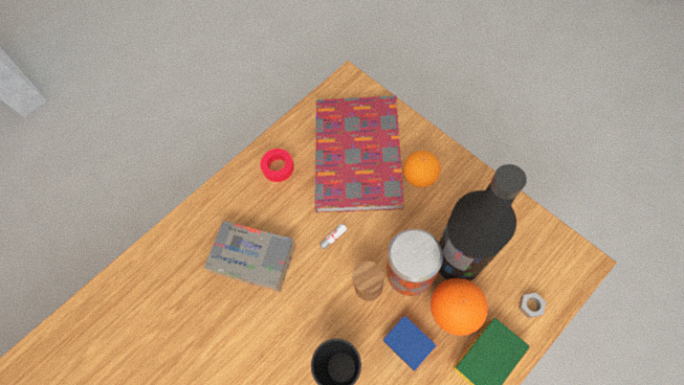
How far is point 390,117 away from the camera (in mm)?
785

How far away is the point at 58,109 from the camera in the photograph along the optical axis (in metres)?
1.681

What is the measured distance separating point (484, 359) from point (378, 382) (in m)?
0.154

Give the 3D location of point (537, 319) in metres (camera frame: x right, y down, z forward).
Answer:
(0.291, 0.189, 0.650)

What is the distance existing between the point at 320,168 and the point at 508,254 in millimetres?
336

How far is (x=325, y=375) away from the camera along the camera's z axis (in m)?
0.611

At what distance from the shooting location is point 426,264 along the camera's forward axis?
1.918ft

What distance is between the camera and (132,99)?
167.5cm

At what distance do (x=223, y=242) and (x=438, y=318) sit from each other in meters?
0.348

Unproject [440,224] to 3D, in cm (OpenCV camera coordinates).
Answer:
(16.2, 5.3, 72.0)

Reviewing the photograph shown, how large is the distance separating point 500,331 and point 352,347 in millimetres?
216

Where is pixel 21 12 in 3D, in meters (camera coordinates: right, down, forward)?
(-1.358, -0.761, 1.902)

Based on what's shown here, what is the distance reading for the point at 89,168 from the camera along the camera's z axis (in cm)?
156.8

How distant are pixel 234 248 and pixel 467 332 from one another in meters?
0.369

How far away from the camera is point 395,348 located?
24.47 inches

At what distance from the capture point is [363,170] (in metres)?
0.747

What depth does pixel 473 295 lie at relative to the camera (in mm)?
602

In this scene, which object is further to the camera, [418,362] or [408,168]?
[408,168]

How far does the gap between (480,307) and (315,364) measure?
0.773ft
